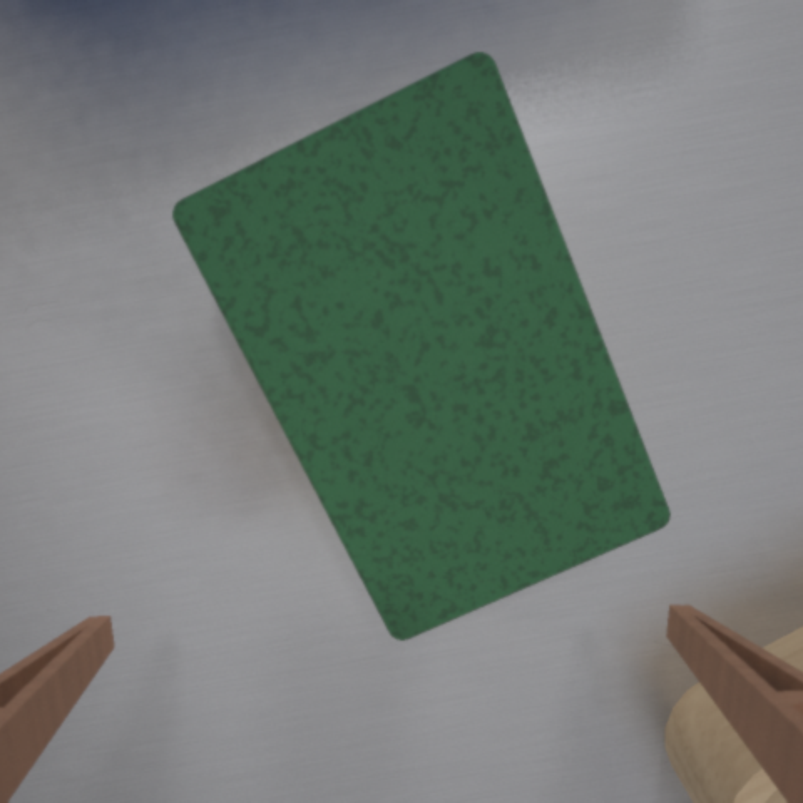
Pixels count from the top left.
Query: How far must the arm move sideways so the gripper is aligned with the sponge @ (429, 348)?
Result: right: 0.007 m
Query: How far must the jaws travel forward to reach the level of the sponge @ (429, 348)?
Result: 0.009 m
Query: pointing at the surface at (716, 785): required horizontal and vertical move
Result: right: 0.075 m; down: 0.052 m
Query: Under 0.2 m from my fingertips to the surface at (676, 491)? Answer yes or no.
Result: yes
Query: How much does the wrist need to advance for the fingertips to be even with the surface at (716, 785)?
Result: 0.015 m
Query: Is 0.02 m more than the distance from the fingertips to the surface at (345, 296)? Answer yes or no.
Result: no
